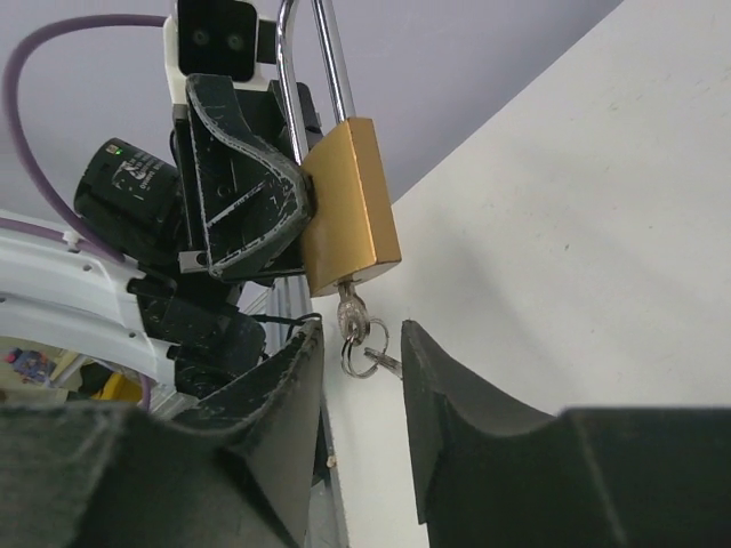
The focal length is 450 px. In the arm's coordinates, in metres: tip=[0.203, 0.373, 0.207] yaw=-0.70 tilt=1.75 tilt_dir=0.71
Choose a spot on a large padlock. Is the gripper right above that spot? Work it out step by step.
Large padlock: pixel (348, 239)
Spot straight below the gripper: (362, 329)
Offset right in the picture ≈ 0.018 m (measured in the arm's xy plane; from this camera angle, the point appears left of the landing spot)
Offset up in the picture ≈ 0.005 m
Picture right, in the arm's axes = (cos(yaw), sin(yaw)) = (cos(-0.70), sin(-0.70)) = (0.765, -0.644)
Picture up, in the arm's axes = (-sin(yaw), cos(yaw)) = (0.644, 0.765)
Move = offset right · picture right + offset up · picture up = 0.018 · (0.765, -0.644) + 0.005 · (0.644, 0.765) = (0.017, -0.008) m
Goal = tip + move = (0.203, 0.373) + (0.017, -0.008) = (0.220, 0.365) m
Distance to move = √(0.017² + (-0.008)²) = 0.019 m
Lined up (within 0.02 m)? 0.019 < 0.02, so yes
